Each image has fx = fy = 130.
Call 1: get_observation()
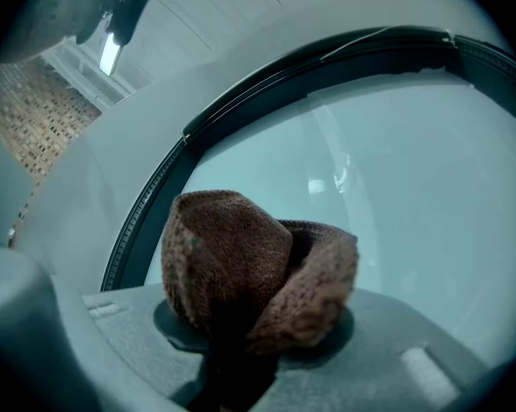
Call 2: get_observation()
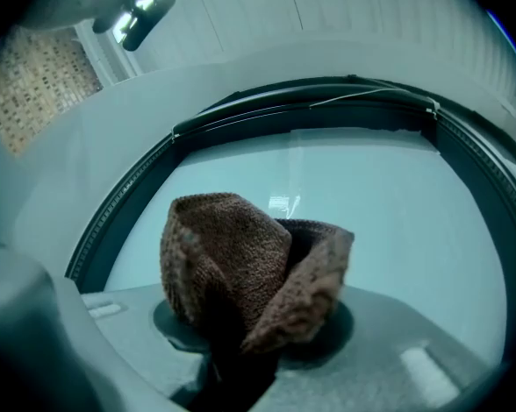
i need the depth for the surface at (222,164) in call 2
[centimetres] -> 33.5 cm
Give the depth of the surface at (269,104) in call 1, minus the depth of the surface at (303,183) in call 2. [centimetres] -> 8.5 cm
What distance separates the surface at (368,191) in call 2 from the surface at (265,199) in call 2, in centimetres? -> 16.5 cm
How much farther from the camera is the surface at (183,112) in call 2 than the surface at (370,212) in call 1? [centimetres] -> 42.2 cm
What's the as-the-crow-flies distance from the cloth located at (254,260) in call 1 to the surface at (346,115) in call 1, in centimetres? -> 23.7 cm
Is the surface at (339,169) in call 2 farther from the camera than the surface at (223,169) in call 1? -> no
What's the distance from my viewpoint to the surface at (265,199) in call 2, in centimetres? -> 21.6 cm
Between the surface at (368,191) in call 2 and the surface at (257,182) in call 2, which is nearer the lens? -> the surface at (368,191) in call 2
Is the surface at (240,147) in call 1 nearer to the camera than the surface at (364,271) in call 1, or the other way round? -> the surface at (364,271) in call 1
